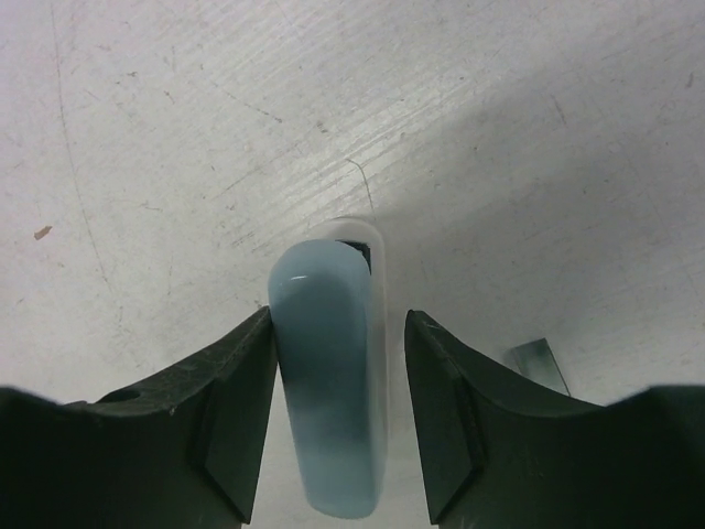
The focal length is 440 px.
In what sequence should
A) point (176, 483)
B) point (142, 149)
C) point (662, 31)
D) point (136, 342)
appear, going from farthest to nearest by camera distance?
point (136, 342) → point (142, 149) → point (662, 31) → point (176, 483)

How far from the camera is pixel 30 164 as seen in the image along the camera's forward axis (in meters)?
0.195

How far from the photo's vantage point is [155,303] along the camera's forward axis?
0.197m

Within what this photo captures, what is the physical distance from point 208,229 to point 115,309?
68 mm

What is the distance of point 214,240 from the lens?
181mm

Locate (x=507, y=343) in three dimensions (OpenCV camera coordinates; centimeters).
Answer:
(5.8, 3.0, 16.0)

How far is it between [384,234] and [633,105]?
0.291 ft

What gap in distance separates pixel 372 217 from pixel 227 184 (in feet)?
0.198

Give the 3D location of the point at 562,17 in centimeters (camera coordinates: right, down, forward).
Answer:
(6.5, -7.5, 13.1)

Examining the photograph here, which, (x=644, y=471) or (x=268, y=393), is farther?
(x=268, y=393)

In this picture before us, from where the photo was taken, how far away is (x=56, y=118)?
0.608ft

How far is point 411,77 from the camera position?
146 mm

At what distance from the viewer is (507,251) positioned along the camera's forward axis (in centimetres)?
15.2

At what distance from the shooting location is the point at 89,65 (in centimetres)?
17.5

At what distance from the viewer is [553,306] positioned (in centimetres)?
15.3

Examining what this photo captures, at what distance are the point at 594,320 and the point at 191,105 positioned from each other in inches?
6.68

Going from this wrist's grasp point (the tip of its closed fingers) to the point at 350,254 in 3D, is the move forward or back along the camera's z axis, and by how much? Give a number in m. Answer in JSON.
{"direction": "back", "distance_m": 0.025}

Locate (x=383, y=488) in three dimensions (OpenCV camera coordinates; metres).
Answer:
(0.015, 0.100, 0.191)

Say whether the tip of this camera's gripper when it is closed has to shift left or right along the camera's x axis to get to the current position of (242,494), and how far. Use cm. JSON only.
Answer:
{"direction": "left", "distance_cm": 2.2}

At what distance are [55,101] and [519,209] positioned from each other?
194 millimetres

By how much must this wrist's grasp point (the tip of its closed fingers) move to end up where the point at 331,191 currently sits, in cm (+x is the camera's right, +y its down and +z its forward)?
(-0.4, -4.6, 1.4)

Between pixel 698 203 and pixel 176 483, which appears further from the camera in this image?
pixel 698 203

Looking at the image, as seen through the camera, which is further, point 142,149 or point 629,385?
point 142,149

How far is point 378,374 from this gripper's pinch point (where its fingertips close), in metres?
0.026

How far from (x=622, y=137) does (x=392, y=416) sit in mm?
132

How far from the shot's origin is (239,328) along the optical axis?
0.120 metres

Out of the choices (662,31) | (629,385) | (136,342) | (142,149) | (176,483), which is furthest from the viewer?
(136,342)
